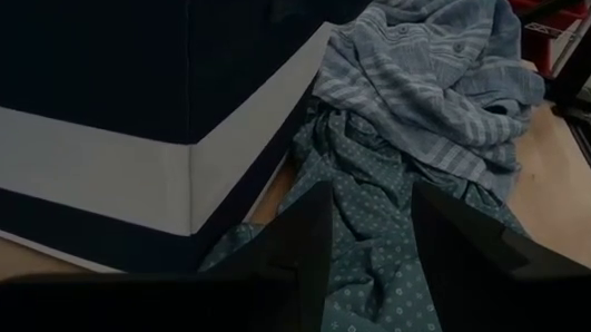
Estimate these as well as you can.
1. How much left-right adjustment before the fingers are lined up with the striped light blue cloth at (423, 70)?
Looks like 3.1 inches right.
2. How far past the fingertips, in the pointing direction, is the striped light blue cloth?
11.9 inches from the fingertips.
